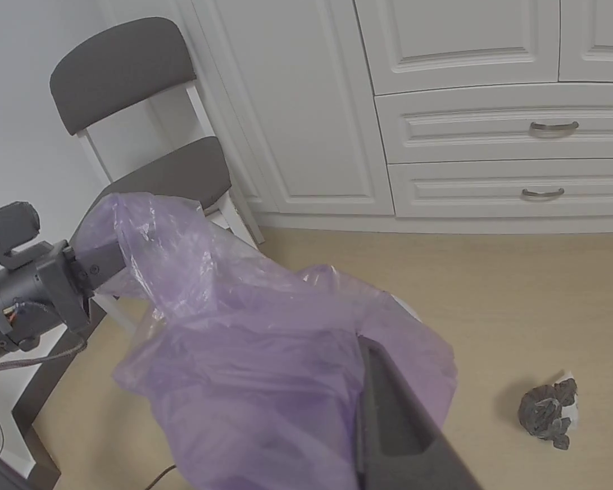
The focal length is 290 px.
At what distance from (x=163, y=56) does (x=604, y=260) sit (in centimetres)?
127.0

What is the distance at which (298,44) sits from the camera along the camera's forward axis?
1.798ft

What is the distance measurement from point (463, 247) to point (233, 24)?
0.843 m

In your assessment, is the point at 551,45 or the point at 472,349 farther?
the point at 472,349

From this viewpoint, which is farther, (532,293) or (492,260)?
(492,260)

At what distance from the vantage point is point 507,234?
720 millimetres

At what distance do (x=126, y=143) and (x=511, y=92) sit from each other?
1.305 m

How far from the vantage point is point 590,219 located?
563 mm

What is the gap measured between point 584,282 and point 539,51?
55.7 cm

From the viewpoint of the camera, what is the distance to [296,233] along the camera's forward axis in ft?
3.416

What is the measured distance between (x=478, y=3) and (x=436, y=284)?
64.4cm

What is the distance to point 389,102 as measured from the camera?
0.575 m

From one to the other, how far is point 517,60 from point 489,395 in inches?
26.23

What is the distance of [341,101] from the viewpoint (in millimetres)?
618

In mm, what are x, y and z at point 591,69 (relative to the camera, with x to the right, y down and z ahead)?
(550, -317, 332)

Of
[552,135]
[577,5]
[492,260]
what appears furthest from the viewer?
[492,260]

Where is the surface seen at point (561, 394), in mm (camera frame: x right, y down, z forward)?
(359, 241, 315)

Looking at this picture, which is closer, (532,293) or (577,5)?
(577,5)

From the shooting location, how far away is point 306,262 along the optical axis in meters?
0.929

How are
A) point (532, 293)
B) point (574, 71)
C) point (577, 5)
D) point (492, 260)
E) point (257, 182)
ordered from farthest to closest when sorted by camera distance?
point (257, 182) > point (492, 260) > point (532, 293) > point (574, 71) > point (577, 5)

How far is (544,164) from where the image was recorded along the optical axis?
0.520 meters

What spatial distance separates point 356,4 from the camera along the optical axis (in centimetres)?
44.0

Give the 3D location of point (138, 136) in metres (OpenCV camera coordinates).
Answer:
(-0.661, -0.390, 1.003)
